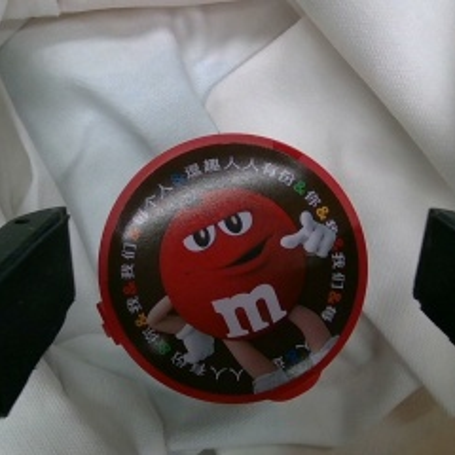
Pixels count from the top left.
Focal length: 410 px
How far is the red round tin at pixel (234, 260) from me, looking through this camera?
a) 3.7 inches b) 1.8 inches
a)
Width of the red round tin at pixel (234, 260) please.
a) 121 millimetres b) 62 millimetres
b)
